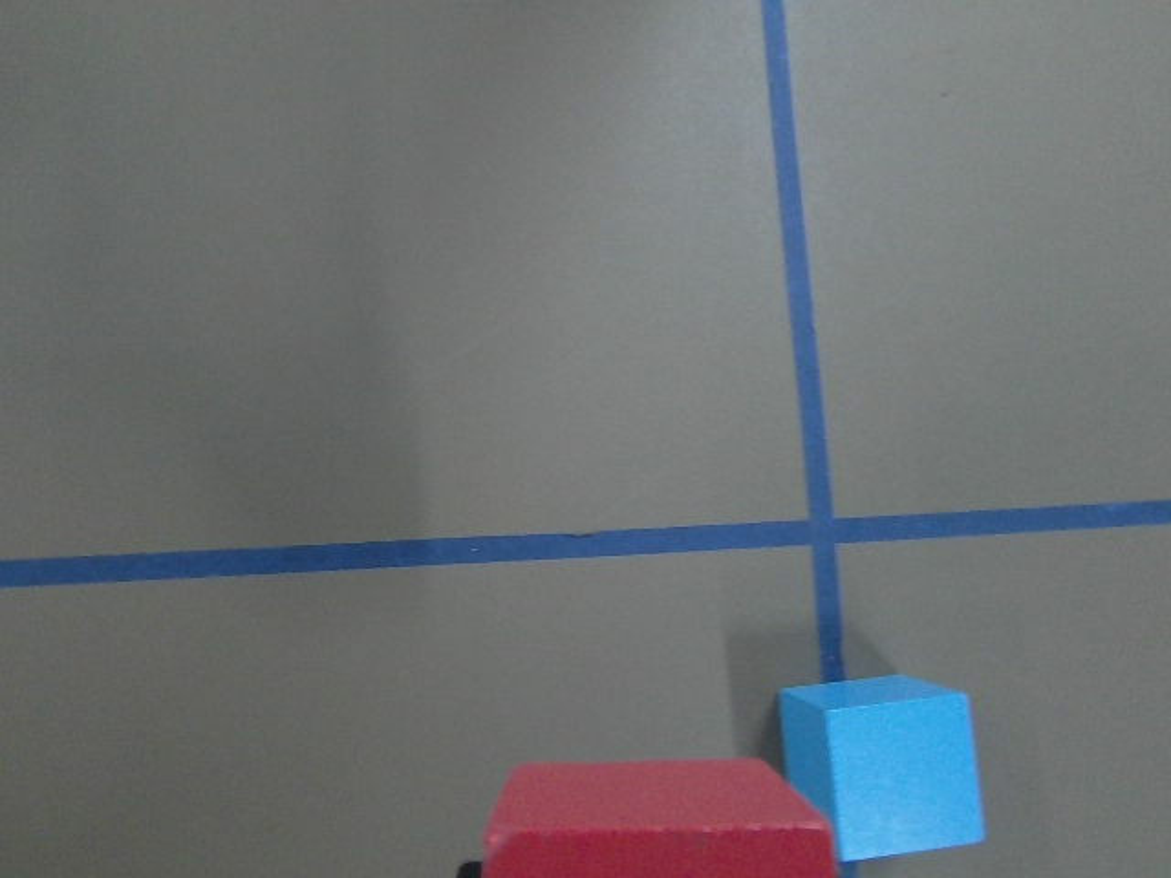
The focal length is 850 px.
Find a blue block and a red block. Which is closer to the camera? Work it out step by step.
Blue block: pixel (880, 750), depth ≈ 28.2 cm
Red block: pixel (698, 818), depth ≈ 12.9 cm
Comparison: 12.9 < 28.2
Closer to the camera: red block
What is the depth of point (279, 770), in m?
0.31
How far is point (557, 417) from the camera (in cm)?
33.3
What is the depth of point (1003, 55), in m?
0.37
